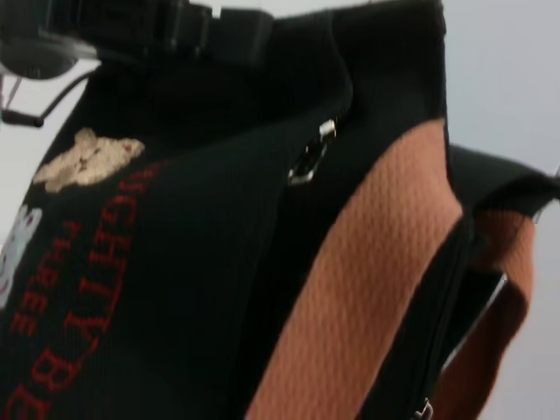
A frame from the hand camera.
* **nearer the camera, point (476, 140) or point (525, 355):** point (525, 355)
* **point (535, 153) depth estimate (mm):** 548
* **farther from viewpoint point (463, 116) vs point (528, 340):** point (463, 116)
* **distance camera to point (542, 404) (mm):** 470
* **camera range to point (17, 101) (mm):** 551
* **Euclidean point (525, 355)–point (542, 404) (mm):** 44
